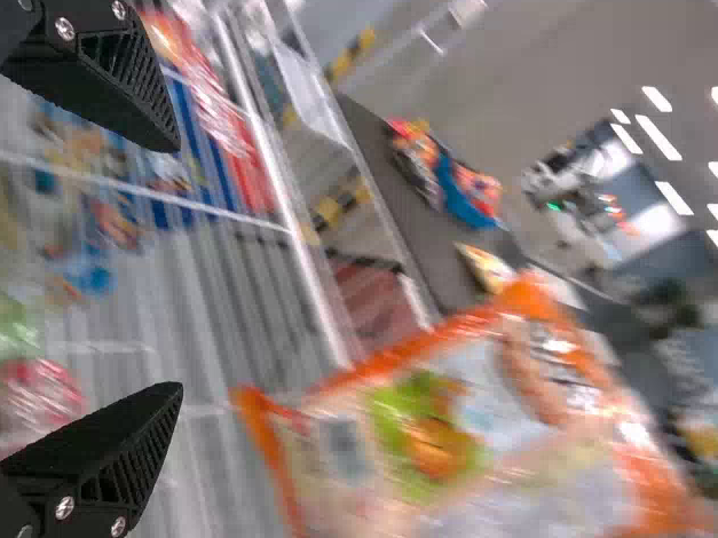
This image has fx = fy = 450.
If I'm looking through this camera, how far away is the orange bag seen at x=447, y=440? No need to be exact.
about 0.25 m
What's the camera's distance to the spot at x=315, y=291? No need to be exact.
about 0.42 m
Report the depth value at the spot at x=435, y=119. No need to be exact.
about 1.78 m
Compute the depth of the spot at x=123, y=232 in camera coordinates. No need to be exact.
about 0.44 m
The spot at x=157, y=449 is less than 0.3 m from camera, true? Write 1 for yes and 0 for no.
1
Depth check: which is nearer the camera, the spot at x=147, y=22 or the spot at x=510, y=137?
the spot at x=147, y=22
